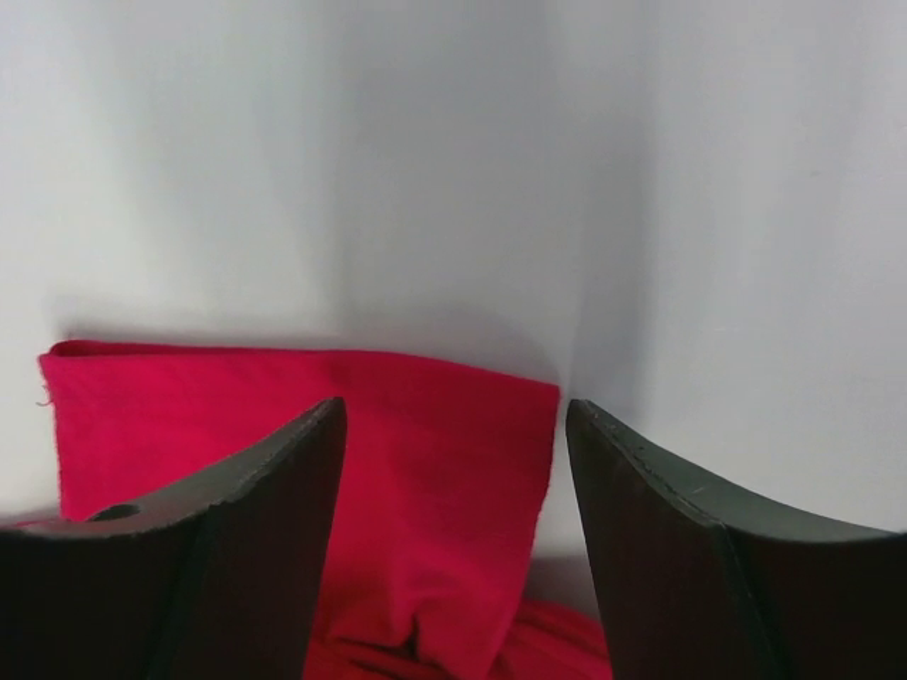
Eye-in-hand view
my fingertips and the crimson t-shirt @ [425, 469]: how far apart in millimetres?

roughly 24 mm

